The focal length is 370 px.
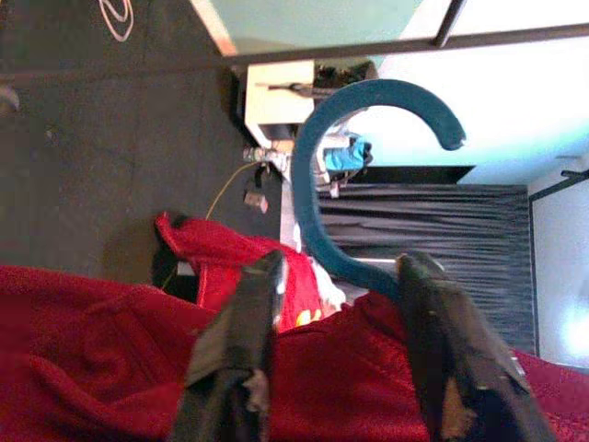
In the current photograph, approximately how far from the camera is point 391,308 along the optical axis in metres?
0.094

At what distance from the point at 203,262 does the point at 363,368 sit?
1.147 m

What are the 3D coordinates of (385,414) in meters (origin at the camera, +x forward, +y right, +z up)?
(0.094, 0.023, -0.050)

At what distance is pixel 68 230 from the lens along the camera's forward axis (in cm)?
91.1

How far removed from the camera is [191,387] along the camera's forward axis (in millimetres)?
66

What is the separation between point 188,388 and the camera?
6.6 centimetres

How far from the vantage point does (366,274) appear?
9.5 cm

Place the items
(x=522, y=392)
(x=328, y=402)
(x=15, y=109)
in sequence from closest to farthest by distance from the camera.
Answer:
(x=522, y=392) → (x=328, y=402) → (x=15, y=109)

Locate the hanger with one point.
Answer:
[305, 175]

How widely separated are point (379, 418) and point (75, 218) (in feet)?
3.329

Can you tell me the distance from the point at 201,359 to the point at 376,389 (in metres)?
0.051

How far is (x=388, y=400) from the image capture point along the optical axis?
0.094 m

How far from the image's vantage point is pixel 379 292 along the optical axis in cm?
9.4

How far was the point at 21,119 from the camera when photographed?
0.821 meters

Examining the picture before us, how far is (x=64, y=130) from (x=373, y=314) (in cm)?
102.8

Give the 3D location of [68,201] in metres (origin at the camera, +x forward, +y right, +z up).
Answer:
(0.917, -0.555, 0.037)

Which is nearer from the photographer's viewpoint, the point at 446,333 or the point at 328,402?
the point at 446,333
